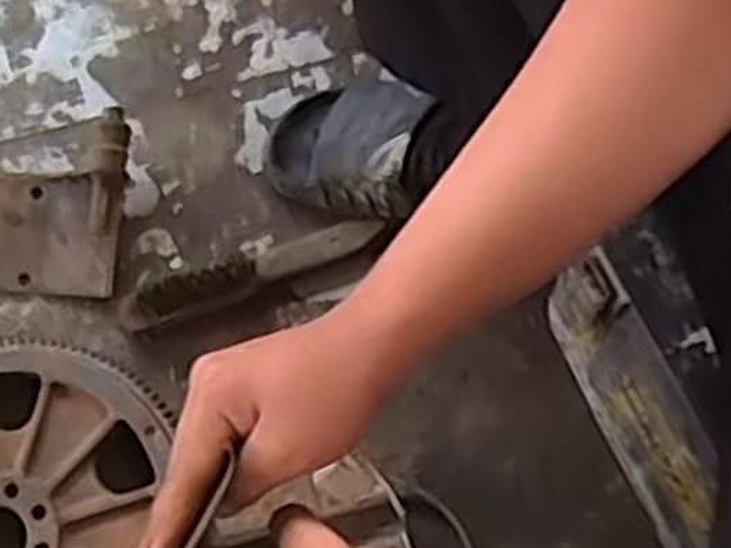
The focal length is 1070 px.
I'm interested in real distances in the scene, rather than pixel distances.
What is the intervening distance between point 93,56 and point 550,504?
0.567 metres

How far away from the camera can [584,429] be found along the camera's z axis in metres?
0.842

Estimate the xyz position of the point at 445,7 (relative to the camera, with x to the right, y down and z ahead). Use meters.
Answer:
(0.047, -0.157, 0.634)

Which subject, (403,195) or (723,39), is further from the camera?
(403,195)

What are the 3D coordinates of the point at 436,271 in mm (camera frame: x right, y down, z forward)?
(33, -1, 500)

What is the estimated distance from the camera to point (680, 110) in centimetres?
47.8

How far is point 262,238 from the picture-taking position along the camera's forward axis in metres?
0.911

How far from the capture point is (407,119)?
2.807 feet

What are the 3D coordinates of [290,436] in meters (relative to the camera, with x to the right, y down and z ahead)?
(-0.034, 0.074, 0.486)

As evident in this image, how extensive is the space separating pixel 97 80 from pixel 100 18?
0.069 m

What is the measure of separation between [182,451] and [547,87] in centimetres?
23.7

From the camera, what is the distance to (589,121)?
0.484 meters

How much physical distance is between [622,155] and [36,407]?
537 mm

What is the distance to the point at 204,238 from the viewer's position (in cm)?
91.4

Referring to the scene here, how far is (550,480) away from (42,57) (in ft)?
1.937

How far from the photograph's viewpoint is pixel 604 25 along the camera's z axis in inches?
18.77

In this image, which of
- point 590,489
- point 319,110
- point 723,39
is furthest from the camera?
point 319,110

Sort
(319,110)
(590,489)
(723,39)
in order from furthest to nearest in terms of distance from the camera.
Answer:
1. (319,110)
2. (590,489)
3. (723,39)

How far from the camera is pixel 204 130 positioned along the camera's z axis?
939 mm

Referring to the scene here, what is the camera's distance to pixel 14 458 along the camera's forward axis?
2.706 ft

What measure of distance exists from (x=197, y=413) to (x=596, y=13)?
0.835ft

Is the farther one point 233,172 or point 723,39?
point 233,172

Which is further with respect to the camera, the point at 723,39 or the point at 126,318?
the point at 126,318
